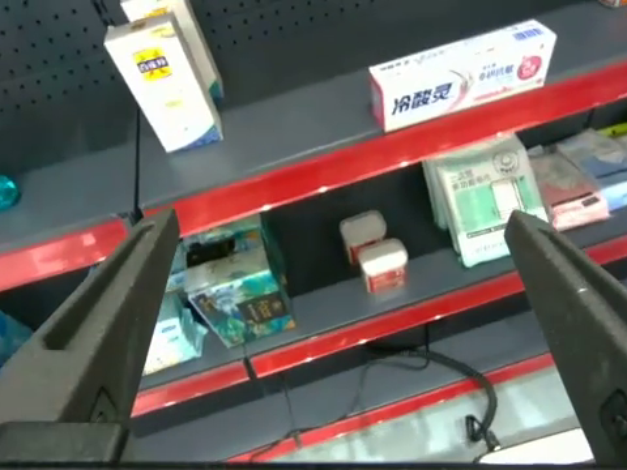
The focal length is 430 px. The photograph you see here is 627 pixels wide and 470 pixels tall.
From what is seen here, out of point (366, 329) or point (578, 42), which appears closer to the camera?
point (578, 42)

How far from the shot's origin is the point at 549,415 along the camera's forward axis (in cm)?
107.2

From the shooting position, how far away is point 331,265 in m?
0.863

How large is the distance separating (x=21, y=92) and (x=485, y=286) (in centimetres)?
82.1

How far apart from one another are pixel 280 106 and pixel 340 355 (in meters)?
0.742

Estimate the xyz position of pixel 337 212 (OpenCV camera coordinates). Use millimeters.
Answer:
(54, -49, 934)

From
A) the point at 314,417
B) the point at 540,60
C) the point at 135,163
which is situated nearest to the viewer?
the point at 540,60

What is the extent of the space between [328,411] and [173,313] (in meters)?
0.503

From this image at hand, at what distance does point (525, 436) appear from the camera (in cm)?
105.4

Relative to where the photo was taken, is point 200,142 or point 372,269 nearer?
point 200,142

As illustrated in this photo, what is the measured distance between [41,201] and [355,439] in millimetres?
929

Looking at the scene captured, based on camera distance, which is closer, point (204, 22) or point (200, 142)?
point (200, 142)

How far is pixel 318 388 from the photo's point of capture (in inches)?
41.66

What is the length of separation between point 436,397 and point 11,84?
106.2 cm

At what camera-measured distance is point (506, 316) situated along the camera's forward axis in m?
1.110

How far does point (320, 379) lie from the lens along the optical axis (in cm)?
107.0

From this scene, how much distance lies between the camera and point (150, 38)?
0.420m

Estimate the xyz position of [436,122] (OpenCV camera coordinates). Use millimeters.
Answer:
(137, -125, 473)

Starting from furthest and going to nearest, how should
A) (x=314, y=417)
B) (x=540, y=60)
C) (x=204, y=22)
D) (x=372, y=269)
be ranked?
(x=314, y=417), (x=372, y=269), (x=204, y=22), (x=540, y=60)

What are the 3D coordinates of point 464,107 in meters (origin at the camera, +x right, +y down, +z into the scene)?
(0.168, -0.141, 0.474)

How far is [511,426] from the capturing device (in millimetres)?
1071

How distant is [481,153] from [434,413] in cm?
68.3

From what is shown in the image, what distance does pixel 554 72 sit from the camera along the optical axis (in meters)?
0.479
